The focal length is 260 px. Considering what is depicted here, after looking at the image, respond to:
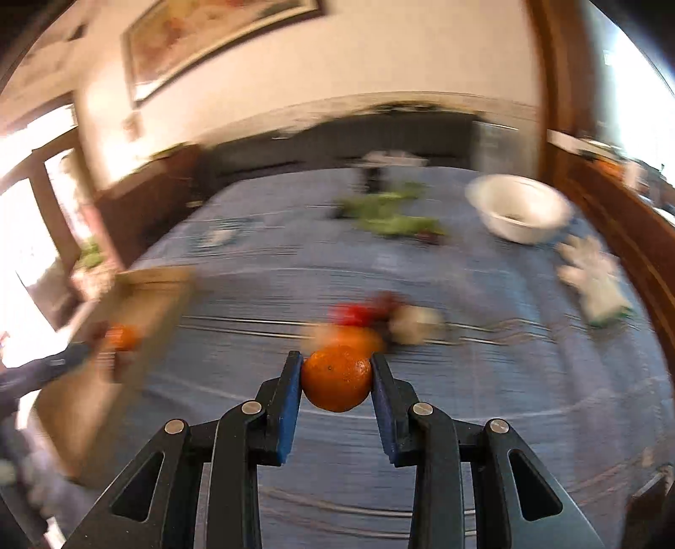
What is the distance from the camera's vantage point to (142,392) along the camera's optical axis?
203 millimetres

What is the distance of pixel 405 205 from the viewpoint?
0.415m

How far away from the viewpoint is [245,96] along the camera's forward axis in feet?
4.261

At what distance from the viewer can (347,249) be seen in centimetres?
32.9

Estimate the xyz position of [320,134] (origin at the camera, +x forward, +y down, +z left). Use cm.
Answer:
(118.3, -82.6, 6.7)

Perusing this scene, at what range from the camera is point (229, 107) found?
1366mm

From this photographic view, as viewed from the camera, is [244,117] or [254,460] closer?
[254,460]

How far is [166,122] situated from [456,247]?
2.407 meters

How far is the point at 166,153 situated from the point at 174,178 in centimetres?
20.8

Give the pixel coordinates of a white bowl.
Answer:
(519, 208)

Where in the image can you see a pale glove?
(595, 278)

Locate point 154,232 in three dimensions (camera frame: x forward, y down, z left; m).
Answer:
(1.291, -0.366, 1.100)

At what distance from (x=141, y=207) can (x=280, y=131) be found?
96.8 centimetres

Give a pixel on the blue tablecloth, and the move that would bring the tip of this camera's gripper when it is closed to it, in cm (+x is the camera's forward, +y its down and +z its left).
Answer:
(506, 380), offset (3.7, 3.5, -13.8)

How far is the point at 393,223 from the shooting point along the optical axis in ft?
1.124

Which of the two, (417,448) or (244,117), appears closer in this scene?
(417,448)

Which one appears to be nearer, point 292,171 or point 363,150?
point 363,150

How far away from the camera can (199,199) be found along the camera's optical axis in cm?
151.4

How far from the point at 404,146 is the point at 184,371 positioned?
1.272m

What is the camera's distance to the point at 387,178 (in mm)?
477
